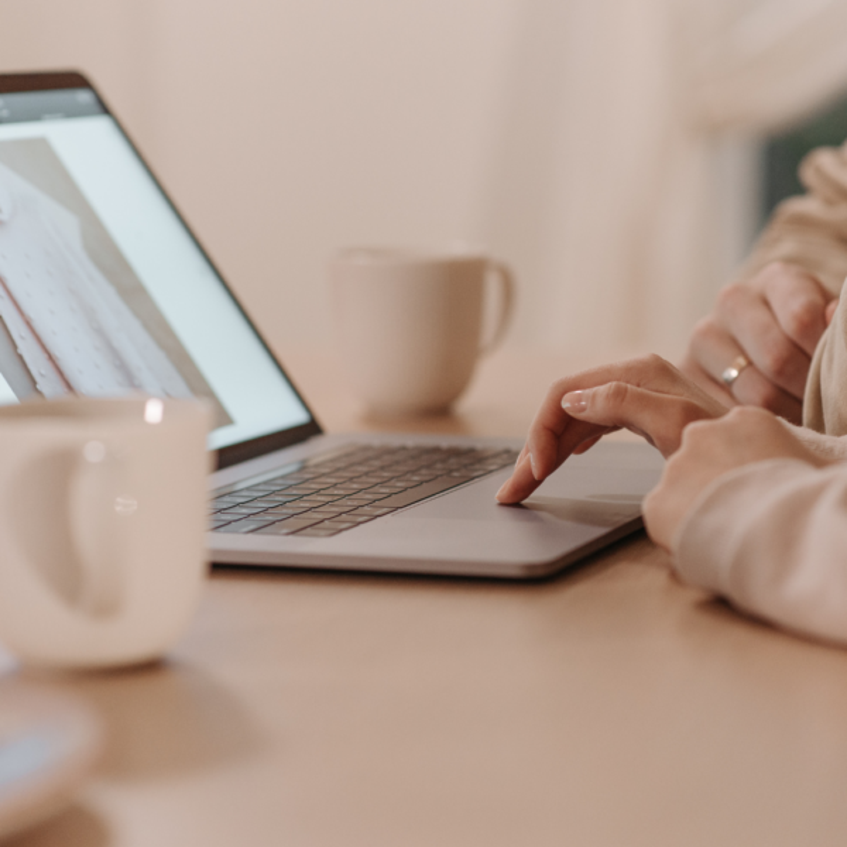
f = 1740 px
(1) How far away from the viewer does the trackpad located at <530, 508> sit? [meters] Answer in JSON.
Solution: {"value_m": 0.844}
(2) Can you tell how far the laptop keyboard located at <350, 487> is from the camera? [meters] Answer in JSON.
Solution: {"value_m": 0.903}
